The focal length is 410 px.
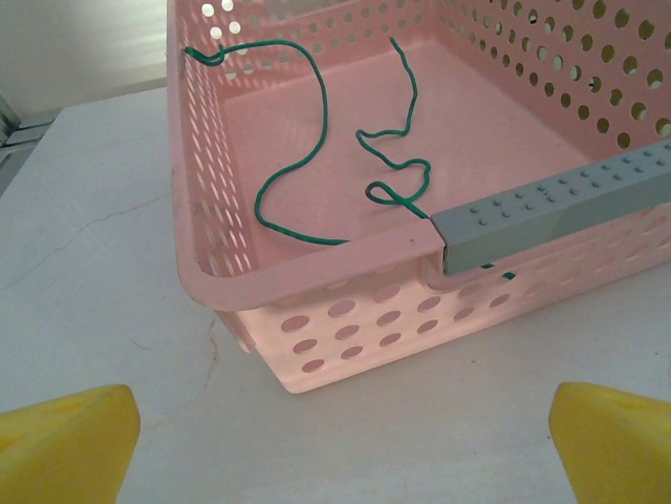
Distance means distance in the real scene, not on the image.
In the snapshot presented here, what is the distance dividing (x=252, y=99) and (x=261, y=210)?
0.453 ft

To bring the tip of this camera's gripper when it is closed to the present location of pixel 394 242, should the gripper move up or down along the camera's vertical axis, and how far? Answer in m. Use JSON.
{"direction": "up", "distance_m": 0.037}

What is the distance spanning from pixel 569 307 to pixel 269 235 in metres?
0.147

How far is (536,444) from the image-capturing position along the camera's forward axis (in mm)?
142

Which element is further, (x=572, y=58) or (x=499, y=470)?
(x=572, y=58)

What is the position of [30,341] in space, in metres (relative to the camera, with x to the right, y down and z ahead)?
(-0.154, 0.046, 0.206)

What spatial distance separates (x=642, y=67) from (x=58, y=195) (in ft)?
1.168

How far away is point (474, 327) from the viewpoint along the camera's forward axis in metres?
0.164

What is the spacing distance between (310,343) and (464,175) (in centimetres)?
14.7

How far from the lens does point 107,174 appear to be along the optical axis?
0.981ft

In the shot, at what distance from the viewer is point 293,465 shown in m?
0.149

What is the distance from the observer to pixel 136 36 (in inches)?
15.29

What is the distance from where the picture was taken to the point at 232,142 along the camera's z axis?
29.4 centimetres

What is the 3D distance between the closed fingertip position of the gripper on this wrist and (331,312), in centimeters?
3.4

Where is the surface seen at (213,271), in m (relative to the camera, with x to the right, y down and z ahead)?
(-0.035, 0.006, 0.117)

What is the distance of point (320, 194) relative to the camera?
0.241 m

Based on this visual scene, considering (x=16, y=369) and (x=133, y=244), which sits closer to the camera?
(x=16, y=369)

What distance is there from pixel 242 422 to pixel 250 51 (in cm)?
27.5

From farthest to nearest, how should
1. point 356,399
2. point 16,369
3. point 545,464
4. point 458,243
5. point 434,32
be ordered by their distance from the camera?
point 434,32
point 16,369
point 356,399
point 545,464
point 458,243

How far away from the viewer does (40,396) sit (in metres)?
0.185

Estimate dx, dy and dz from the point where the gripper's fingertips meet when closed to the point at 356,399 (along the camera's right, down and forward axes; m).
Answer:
(0.007, 0.023, 0.068)

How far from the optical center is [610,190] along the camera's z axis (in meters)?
0.102

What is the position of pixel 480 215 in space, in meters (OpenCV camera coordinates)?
(0.036, -0.009, 0.102)

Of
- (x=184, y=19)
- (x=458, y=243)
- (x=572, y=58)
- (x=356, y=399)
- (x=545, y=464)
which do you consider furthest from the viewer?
(x=184, y=19)

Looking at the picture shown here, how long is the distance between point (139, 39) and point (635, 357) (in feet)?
1.489

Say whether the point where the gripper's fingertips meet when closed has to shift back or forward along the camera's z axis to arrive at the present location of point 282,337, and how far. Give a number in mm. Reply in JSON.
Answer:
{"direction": "forward", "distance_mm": 32}

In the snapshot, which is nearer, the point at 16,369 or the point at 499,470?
the point at 499,470
